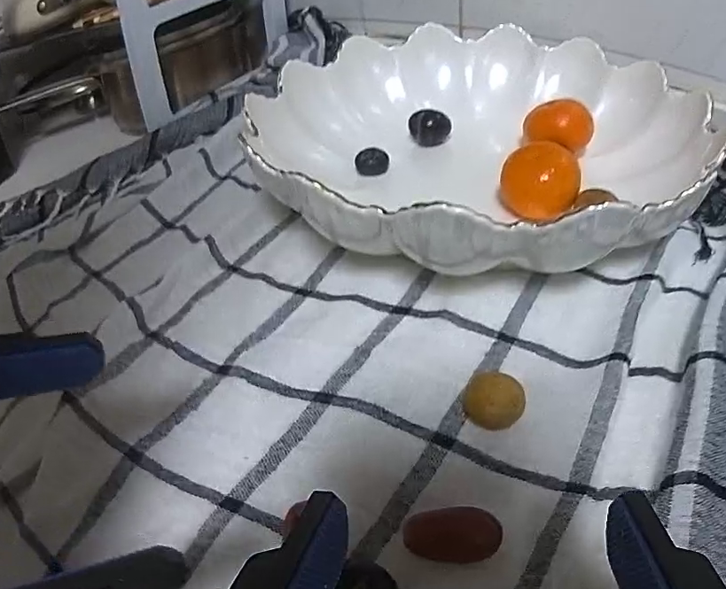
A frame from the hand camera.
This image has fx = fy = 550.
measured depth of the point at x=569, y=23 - 38.5 centimetres
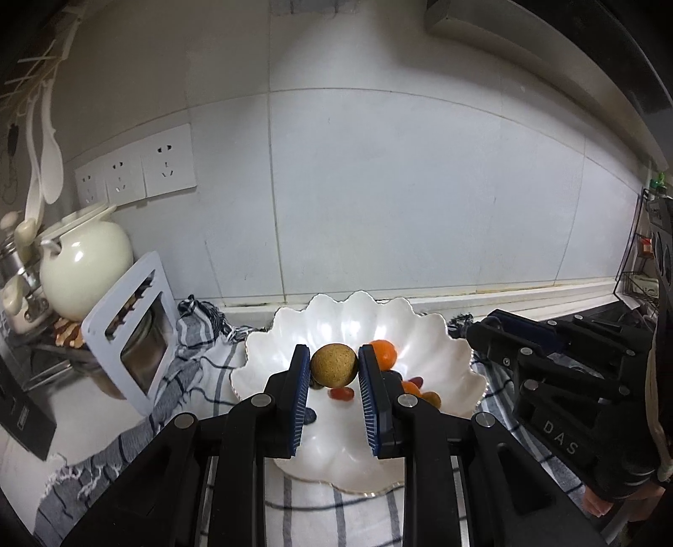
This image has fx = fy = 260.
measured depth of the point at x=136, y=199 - 28.9 centimetres
